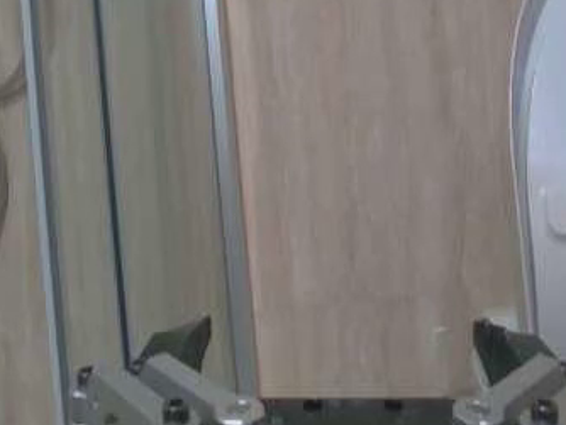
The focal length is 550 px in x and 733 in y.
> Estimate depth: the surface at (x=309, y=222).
About 953 millimetres.
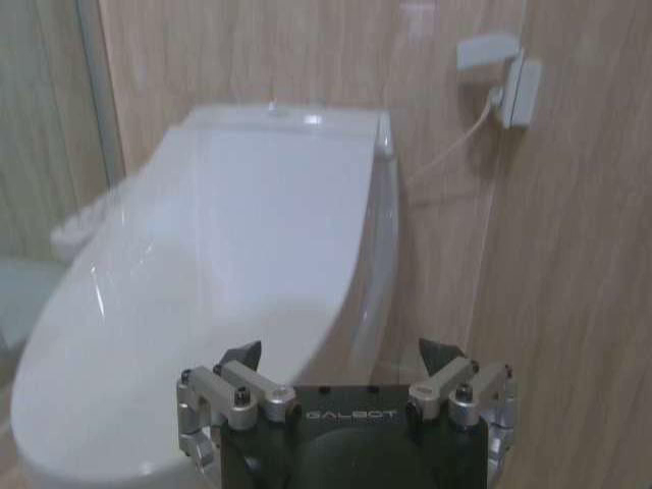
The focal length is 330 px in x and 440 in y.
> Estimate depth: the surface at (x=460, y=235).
About 785 millimetres.
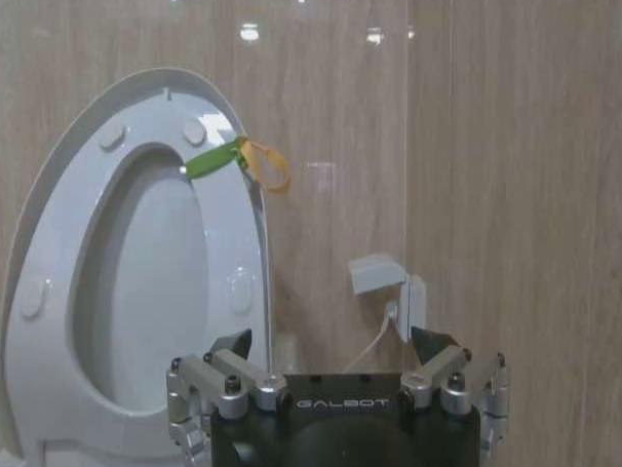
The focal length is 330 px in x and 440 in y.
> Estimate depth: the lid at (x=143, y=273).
About 536 millimetres.
